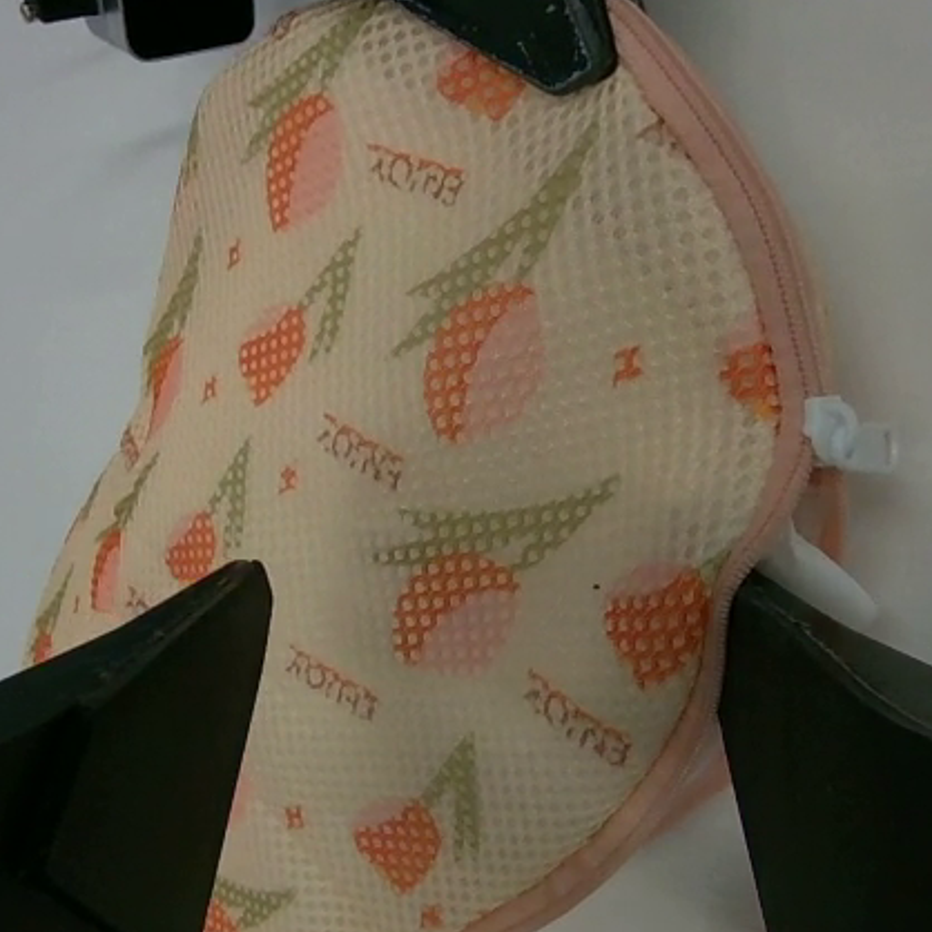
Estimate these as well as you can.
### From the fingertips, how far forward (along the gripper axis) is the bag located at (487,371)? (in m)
about 0.025 m

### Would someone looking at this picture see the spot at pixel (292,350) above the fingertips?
yes

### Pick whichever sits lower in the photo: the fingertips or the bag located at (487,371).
the fingertips

